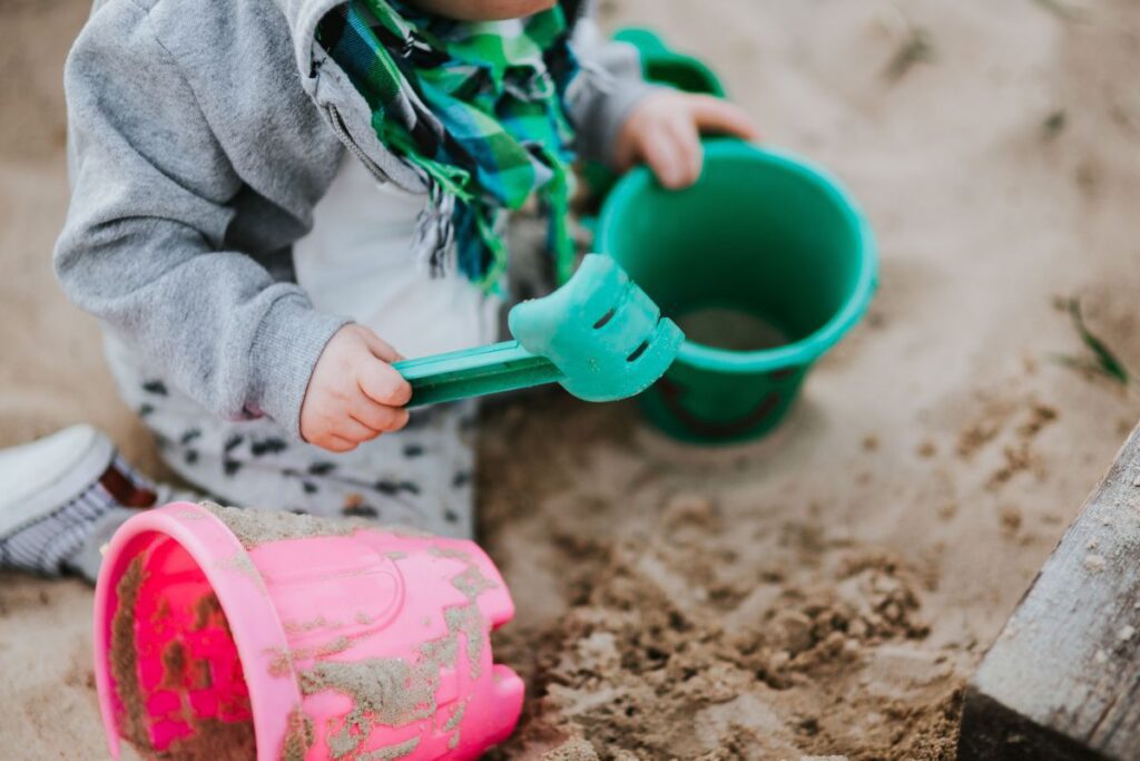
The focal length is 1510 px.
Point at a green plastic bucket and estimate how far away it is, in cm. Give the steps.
Pixel: (742, 282)
Opposite edges: (729, 439), (753, 147)
Size in the image = sqrt((753 - 729)^2 + (439 - 147)^2) = 293 px
True size: about 18.6 cm
Depth = focal length * true size / size in the image = 1510 * 18.6 / 293 = 95.9 cm
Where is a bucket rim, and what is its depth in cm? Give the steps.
Pixel: (823, 332)
Opposite edges: (644, 165), (853, 325)
Size in the image = sqrt((853 - 644)^2 + (325 - 165)^2) = 263 px
True size: about 15.4 cm
Depth = focal length * true size / size in the image = 1510 * 15.4 / 263 = 88.4 cm
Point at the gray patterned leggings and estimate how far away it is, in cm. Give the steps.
Pixel: (313, 472)
Opposite edges: (125, 397), (473, 489)
Size in the image = sqrt((473 - 125)^2 + (489 - 397)^2) = 360 px
True size: about 21.0 cm
Depth = focal length * true size / size in the image = 1510 * 21.0 / 360 = 88.1 cm
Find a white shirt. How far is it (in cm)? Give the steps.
Pixel: (386, 271)
Opposite edges: (318, 204), (473, 345)
Size in the image = sqrt((473 - 318)^2 + (345 - 204)^2) = 210 px
True size: about 11.9 cm
Depth = focal length * true size / size in the image = 1510 * 11.9 / 210 = 85.6 cm
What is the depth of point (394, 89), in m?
0.751
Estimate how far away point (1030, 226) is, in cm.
102.9
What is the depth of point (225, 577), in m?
0.674
